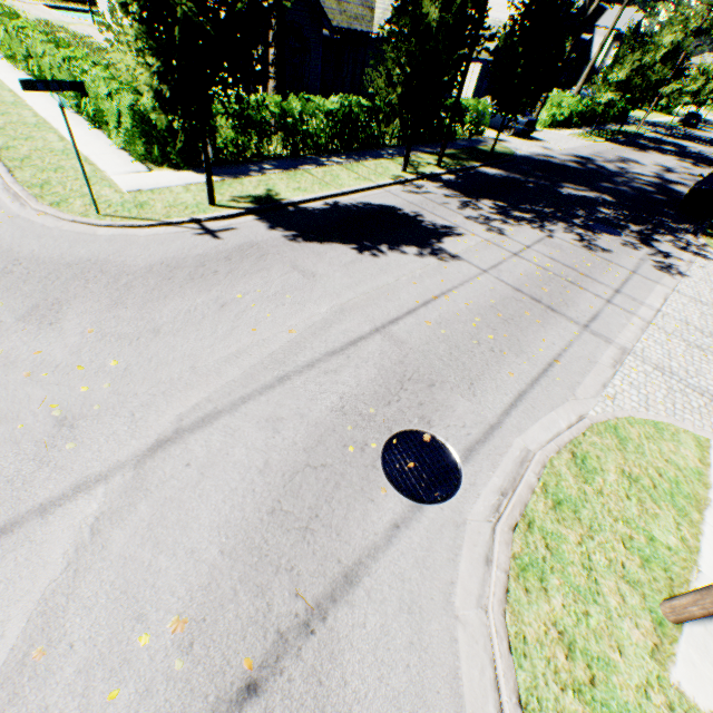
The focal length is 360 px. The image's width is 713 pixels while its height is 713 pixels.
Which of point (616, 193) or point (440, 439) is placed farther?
point (616, 193)

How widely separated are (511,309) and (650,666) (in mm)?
6255

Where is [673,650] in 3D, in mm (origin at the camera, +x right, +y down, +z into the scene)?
(3301, 3057, 3713)

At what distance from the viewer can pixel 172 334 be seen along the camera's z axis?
19.5 feet

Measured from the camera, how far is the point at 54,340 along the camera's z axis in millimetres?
5477

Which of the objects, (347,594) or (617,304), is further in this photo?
(617,304)

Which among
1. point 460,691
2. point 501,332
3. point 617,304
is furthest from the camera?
point 617,304

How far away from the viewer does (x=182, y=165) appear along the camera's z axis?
34.6 feet

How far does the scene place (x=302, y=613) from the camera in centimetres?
352

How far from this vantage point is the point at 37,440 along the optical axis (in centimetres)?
434

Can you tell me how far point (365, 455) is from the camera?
4887 millimetres

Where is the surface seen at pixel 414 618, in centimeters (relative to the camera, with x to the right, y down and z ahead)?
(60, 267, 363)

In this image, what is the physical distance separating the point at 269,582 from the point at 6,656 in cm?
216

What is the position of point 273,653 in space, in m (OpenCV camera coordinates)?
(-0.76, 2.72, 3.27)

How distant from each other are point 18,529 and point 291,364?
12.0 feet

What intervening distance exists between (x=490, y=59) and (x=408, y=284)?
29274mm

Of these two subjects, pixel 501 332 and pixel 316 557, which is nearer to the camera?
pixel 316 557

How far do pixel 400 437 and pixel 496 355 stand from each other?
2903 millimetres

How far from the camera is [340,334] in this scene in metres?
6.62

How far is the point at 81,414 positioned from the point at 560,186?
1966 centimetres

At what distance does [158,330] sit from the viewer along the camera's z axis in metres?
5.97

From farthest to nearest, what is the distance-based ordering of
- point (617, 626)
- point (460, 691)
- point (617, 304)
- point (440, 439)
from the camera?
point (617, 304), point (440, 439), point (617, 626), point (460, 691)

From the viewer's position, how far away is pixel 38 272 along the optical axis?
655cm
